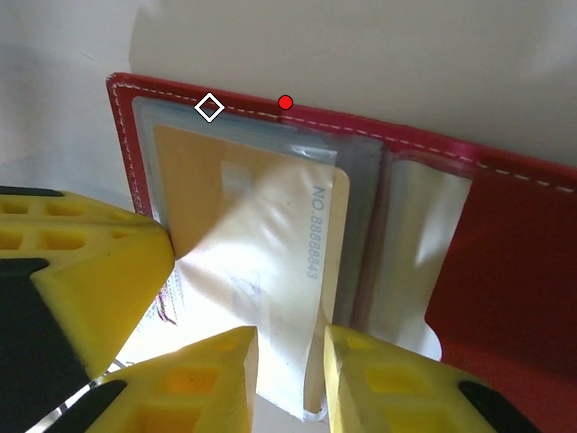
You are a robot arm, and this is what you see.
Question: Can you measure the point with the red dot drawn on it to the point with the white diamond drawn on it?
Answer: approx 0.021 m

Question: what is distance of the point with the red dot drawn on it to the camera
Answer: Depth: 0.082 m.

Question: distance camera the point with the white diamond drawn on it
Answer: It's about 0.089 m away.

